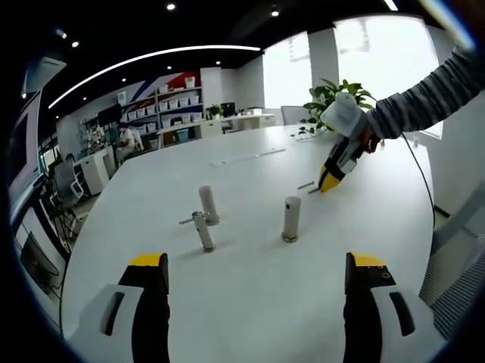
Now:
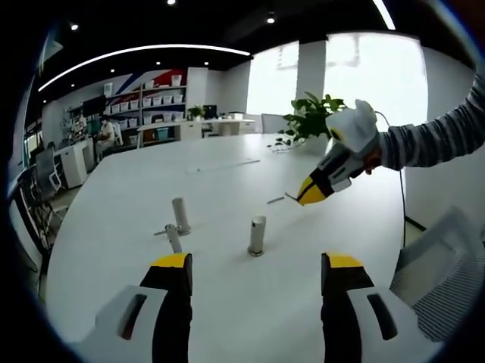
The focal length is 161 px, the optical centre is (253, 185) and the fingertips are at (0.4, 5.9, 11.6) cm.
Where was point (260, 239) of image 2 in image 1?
[295, 222]
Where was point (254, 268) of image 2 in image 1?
[288, 254]
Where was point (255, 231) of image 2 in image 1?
[289, 213]
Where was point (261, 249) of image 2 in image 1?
[295, 235]
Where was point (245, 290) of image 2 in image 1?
[281, 278]
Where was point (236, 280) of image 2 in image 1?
[270, 268]
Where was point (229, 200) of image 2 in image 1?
[258, 188]
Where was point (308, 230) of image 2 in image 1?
[337, 215]
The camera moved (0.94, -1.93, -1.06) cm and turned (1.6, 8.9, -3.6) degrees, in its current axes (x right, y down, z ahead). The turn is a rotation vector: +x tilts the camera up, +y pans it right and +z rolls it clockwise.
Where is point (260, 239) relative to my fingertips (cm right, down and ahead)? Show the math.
Same point in image 1: (295, 222)
Lens distortion: small
Corrected for the turn = (295, 222) rotated by (-1.6, -8.9, 3.6) degrees = (267, 227)
Disparity in y = 227 - 239 = -12 px
Pixels from centre = 227 - 185 = 42 px
Depth = (focal length · move down - pixels from centre · move ahead) / disparity = (161 · (-1.93) - 42 · (-1.06)) / (-12) = (-310.73 - (-44.52)) / (-12) = -266.21 / (-12) = 22.2 cm
Right of the camera ≈ 1.1 cm
Down from the camera ≈ 7.8 cm
From the fingertips = (right, down, depth) - fingertips = (1.1, 7.8, 22.2) - (0.4, 5.9, 11.6) = (0.7, 1.9, 10.6) cm
Between the fingers? no
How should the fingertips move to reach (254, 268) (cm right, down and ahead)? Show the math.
Same point in image 1: (288, 254)
Lens distortion: small
Corrected for the turn = (288, 254) rotated by (-1.6, -8.9, 3.6) degrees = (258, 259)
Disparity in y = 259 - 268 = -9 px, too small to triangulate
Estimated depth ≈ 20.6 cm
Right of the camera ≈ 0.1 cm
Down from the camera ≈ 11.9 cm
From the fingertips = (right, down, depth) - fingertips = (0.1, 11.9, 20.6) - (0.4, 5.9, 11.6) = (-0.3, 6.0, 9.0) cm
Between the fingers? no
